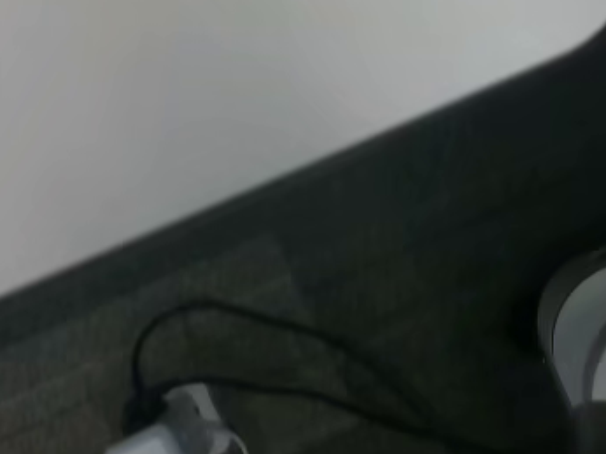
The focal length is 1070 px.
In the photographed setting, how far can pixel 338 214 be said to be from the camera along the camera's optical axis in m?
1.44

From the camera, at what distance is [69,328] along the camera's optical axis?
1.48m

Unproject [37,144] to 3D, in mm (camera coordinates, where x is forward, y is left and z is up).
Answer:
(447, 106, 33)

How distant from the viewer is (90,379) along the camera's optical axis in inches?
58.52

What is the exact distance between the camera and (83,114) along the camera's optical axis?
44.5cm

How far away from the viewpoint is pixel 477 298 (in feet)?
4.74

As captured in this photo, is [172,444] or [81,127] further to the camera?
[172,444]

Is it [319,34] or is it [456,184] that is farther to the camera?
[456,184]

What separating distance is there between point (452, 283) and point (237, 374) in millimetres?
319

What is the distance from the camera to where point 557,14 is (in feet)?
1.40

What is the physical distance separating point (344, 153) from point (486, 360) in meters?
1.07

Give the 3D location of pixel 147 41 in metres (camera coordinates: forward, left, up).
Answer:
(0.441, 0.061, 0.074)

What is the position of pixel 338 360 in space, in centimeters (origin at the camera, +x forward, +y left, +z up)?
(146.9, -4.9, -18.3)

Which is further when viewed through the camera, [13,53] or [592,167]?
[592,167]

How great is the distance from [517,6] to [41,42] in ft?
0.63

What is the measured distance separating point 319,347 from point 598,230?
16.19 inches

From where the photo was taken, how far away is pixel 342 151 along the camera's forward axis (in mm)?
439

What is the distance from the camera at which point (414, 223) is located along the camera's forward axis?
1434 mm

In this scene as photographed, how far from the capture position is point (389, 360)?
57.69 inches

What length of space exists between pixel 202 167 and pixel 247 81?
3.9cm

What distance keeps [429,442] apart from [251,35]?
112.3cm
